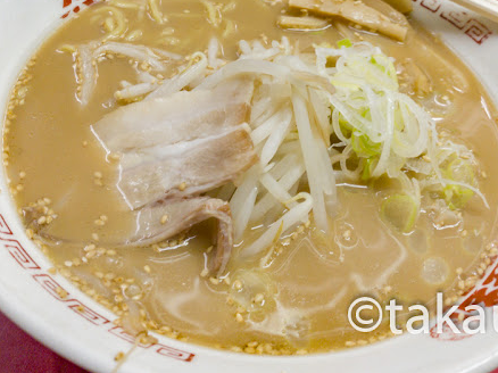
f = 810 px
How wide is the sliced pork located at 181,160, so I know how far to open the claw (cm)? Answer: That'd be about 6 cm.
